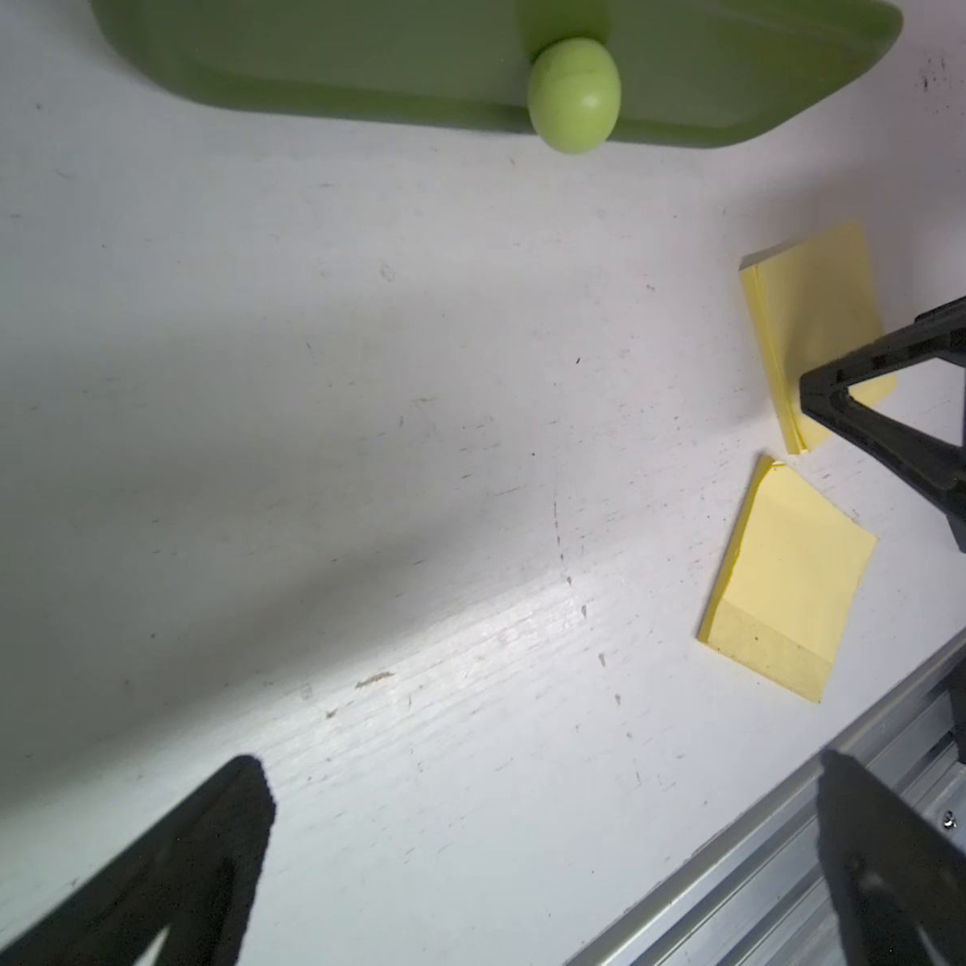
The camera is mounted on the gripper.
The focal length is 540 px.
Along the gripper's pointing direction, the yellow sticky note at pixel (797, 558) lies ahead of the fingertips by 0.132 m.
For the fingers to line up with the yellow sticky note at pixel (797, 558), the hand should shift 0.104 m right.
